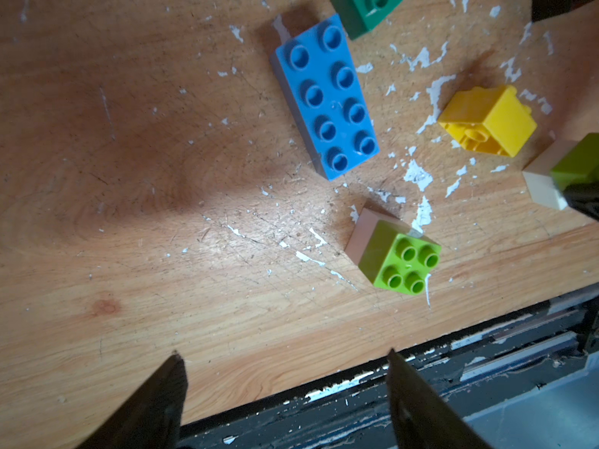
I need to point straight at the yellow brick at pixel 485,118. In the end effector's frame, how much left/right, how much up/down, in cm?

right by 10 / up by 7

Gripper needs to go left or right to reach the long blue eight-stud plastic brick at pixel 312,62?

right

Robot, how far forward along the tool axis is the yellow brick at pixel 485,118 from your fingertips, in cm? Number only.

8

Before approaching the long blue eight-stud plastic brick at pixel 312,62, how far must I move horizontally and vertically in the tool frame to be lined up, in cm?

right by 1 / up by 10

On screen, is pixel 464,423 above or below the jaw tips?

below

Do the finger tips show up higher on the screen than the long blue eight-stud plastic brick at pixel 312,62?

no

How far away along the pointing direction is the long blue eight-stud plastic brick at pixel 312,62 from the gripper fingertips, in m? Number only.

0.07

